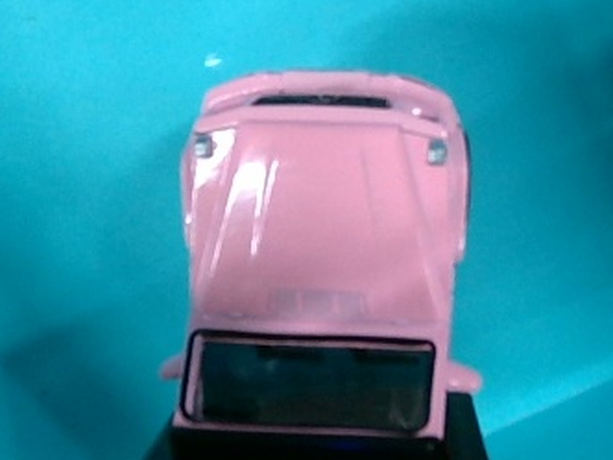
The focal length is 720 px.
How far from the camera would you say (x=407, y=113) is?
0.127m

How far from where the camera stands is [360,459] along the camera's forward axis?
0.408 ft

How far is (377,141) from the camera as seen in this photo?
0.413 ft

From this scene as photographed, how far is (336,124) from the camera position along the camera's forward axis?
126 millimetres

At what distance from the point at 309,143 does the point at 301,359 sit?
3.8 centimetres

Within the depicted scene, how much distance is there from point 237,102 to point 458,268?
0.112 metres

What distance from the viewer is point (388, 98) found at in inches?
5.16

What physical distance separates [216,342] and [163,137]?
0.087 meters

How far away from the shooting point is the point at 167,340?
23.3cm

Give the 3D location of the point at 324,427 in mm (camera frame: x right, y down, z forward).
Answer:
(3, 34, 126)

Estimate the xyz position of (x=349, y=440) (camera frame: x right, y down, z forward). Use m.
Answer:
(0.008, 0.035, 0.124)

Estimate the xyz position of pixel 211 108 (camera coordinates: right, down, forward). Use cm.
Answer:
(-1.7, -2.3, 13.2)

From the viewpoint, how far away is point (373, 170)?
12.7 centimetres

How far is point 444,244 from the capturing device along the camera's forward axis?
128 millimetres

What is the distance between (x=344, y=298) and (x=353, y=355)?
0.010 metres

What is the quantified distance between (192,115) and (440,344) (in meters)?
0.102

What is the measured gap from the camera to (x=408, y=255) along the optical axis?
5.04 inches

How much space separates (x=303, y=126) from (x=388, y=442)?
5.6 centimetres

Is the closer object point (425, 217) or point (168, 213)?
point (425, 217)

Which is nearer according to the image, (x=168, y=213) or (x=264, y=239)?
(x=264, y=239)
